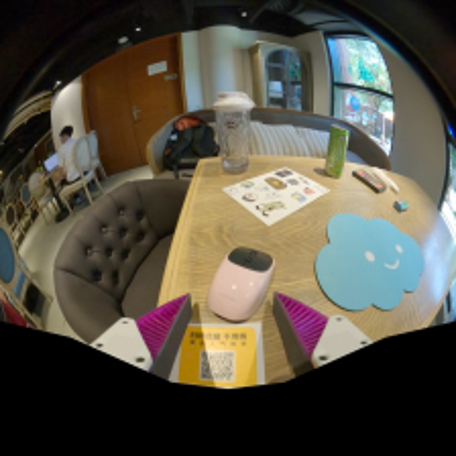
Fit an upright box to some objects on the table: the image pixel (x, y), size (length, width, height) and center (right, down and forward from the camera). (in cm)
pink computer mouse: [239, 286]; [9.4, 5.9, 3.1]; [1.7, 6.6, 20.5] cm

